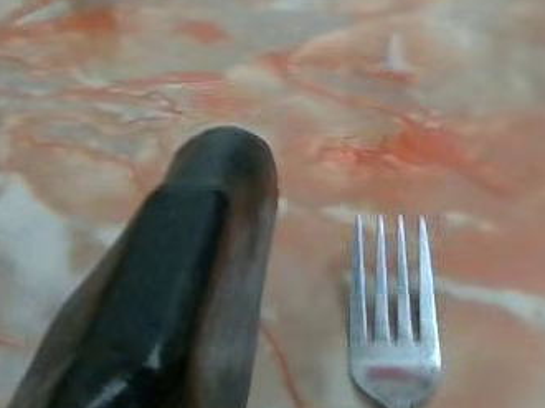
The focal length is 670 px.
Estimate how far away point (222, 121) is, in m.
0.240
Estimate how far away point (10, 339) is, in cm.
17.0
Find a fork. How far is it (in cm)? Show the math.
Pixel: (393, 344)
Edge pixels: (360, 387), (433, 387)
Apparent size = 433 − 360 = 73 px
Physical size ≈ 1.7 cm
Distance = focal length × physical size / apparent size = 670 × 1.7 / 73 = 15.6 cm
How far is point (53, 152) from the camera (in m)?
0.228
